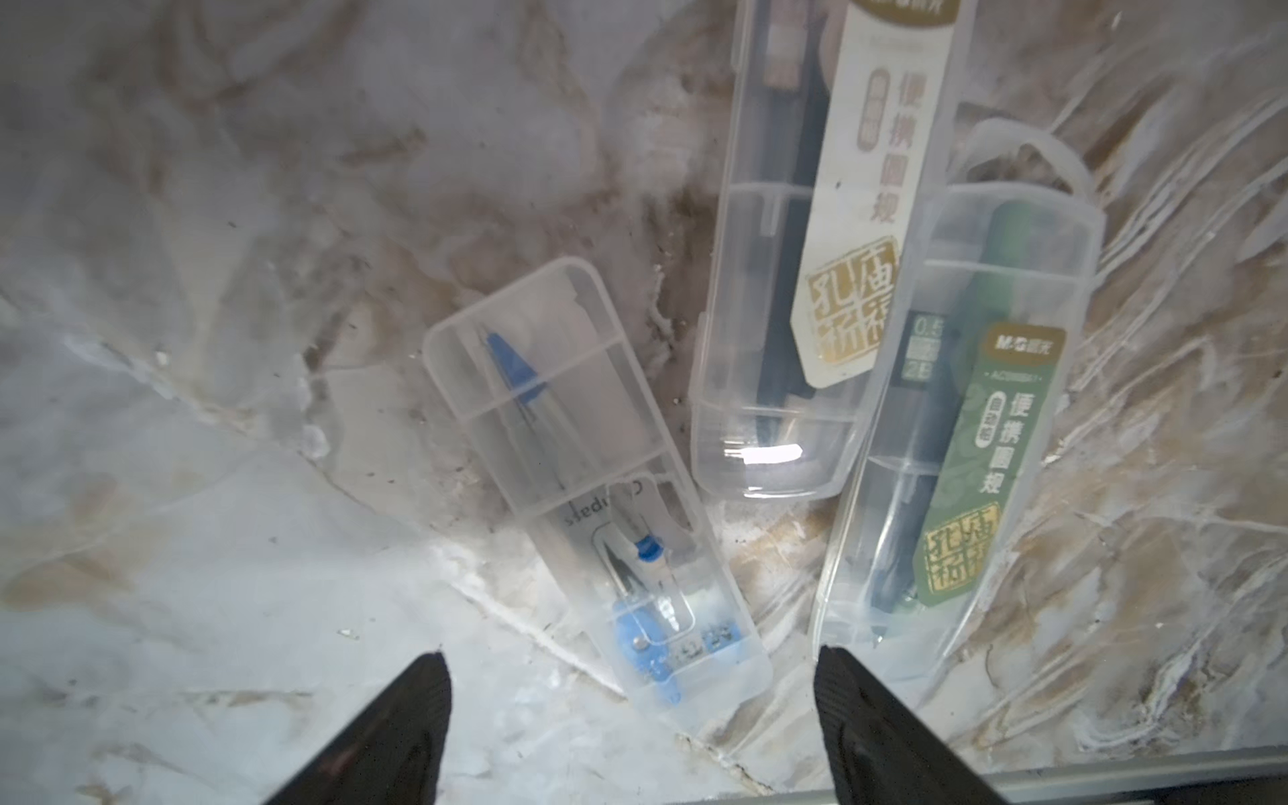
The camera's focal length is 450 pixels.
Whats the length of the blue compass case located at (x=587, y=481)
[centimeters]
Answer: 14.7
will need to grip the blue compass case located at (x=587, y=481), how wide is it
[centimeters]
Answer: 4.7
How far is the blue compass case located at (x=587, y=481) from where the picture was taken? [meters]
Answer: 0.125
